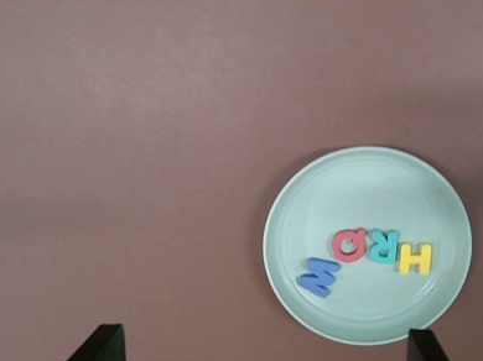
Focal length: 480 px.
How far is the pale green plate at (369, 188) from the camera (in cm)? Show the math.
Physical size ≈ 19.9 cm
Opposite edges: (264, 246), (471, 246)
Size in pixels = 471 − 264 = 207 px
Distance from the camera = focal length × physical size / size in pixels = 480 × 19.9 / 207 = 46.1 cm
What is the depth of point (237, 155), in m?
0.477
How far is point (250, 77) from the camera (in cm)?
46.3
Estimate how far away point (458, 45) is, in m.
0.453
